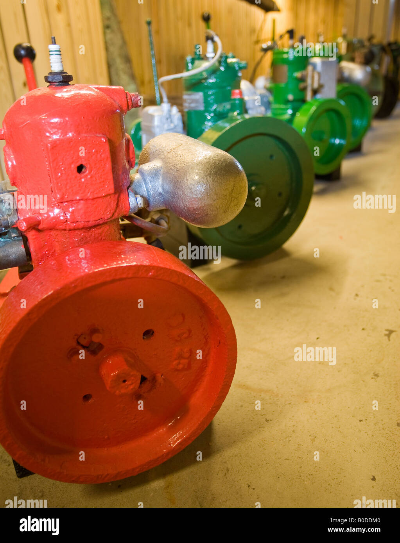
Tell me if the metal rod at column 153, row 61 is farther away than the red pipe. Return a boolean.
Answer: true
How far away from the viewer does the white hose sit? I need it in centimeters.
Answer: 136.4 cm
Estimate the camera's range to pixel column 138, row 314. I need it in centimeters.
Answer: 83.7 cm
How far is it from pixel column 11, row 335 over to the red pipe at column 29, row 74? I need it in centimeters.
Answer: 55.6 cm
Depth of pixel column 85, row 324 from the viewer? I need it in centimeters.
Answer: 82.1 cm
